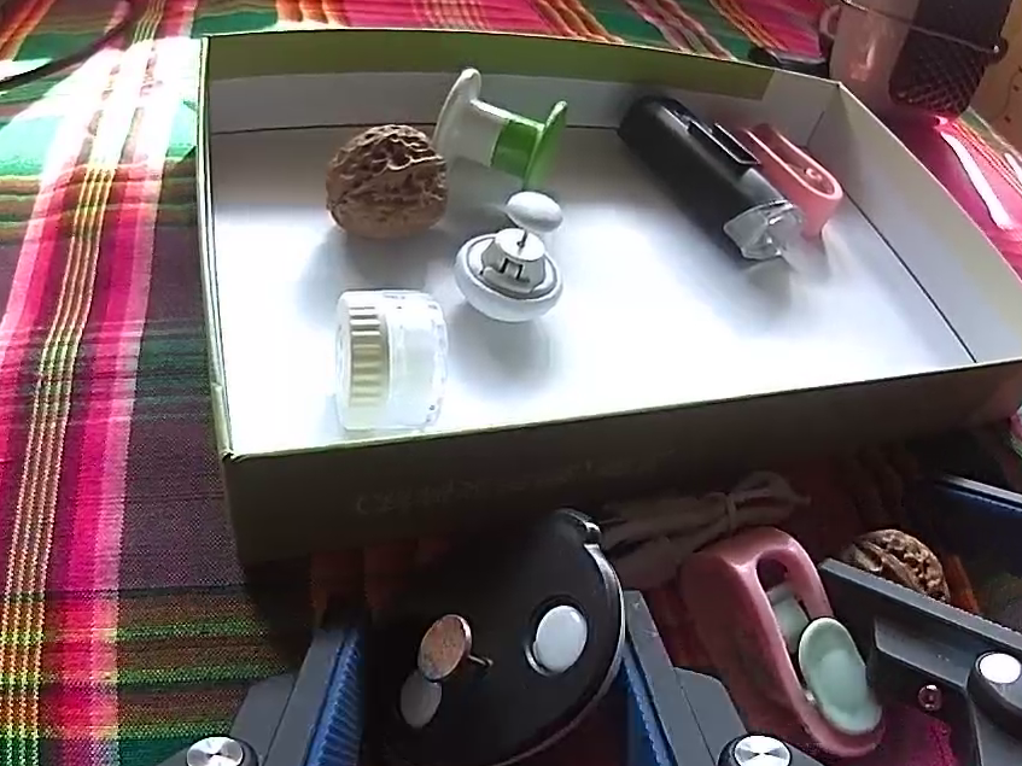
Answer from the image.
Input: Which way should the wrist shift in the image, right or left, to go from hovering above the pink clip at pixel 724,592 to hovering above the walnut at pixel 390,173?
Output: left
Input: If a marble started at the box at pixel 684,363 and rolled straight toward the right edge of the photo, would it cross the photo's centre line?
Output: no
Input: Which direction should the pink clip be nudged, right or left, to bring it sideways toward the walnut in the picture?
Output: left
